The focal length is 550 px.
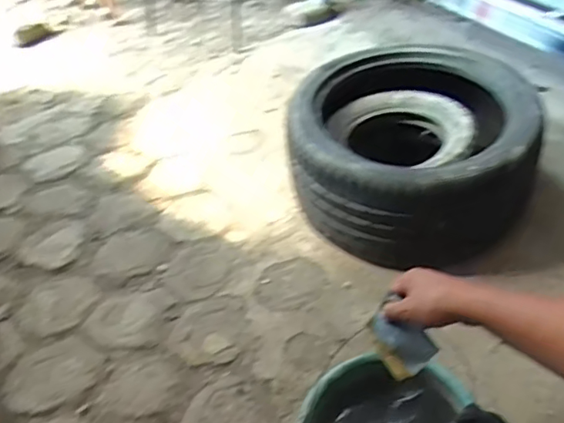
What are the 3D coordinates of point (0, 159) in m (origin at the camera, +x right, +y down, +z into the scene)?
(-0.840, -0.143, 1.825)

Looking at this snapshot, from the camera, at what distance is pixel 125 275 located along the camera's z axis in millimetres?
1351

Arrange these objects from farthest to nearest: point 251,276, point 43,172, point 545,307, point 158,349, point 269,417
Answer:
1. point 43,172
2. point 251,276
3. point 158,349
4. point 269,417
5. point 545,307

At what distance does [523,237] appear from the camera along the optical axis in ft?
4.055

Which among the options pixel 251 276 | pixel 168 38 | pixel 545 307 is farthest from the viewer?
pixel 168 38

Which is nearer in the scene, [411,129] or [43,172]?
[411,129]

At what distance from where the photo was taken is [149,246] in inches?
57.24

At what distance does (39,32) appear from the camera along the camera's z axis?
99.88 inches

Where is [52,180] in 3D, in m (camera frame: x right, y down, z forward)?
(-0.645, -0.077, 1.696)

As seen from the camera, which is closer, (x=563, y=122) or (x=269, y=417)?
(x=269, y=417)

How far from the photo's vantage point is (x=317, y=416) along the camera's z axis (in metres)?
0.822

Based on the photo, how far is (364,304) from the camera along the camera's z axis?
1.183 m

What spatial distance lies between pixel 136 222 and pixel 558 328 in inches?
45.68

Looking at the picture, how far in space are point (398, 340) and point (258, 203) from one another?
90.6cm

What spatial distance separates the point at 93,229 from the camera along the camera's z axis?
1.501m

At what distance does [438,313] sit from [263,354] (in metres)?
0.606

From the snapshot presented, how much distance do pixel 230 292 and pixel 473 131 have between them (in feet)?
2.215

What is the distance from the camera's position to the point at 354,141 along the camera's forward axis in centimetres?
152.0

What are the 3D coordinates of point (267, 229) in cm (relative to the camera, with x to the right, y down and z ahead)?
(-3.2, 5.0, 139.6)

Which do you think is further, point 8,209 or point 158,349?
point 8,209

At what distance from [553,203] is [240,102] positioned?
3.366 feet

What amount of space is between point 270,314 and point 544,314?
756mm

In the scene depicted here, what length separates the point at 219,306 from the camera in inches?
49.73
